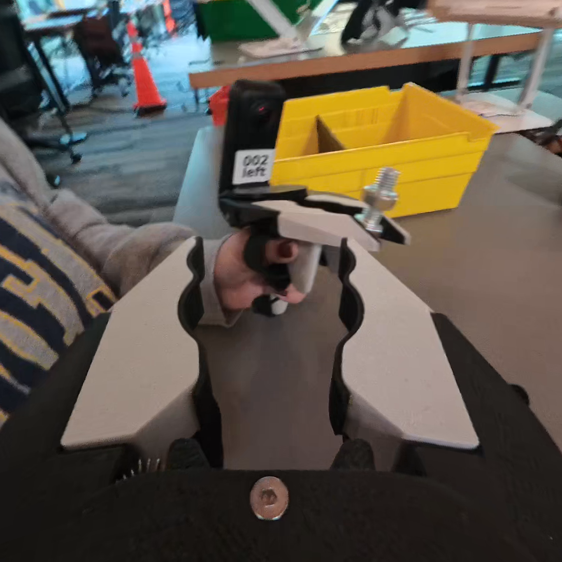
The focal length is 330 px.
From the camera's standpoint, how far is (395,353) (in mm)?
81

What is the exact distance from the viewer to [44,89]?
7.507 ft

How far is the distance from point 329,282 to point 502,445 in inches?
11.26

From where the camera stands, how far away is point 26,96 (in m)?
2.161

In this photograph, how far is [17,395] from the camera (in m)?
0.159

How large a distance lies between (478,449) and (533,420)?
1.5 centimetres

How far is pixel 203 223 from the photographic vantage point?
0.450 m

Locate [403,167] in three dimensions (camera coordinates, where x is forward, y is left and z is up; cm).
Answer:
(36.1, -13.4, 12.6)

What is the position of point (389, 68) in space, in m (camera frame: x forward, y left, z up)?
(0.719, -0.240, 0.474)

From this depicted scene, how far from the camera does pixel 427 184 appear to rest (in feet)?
1.258

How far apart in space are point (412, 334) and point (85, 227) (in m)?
0.351

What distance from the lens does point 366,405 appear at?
0.069 meters

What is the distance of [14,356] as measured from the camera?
0.537 ft

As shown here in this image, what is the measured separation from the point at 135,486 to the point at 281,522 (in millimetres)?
23

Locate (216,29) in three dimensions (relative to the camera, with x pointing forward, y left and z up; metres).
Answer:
(0.972, 0.196, 0.772)

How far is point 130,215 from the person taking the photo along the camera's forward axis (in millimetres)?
1809
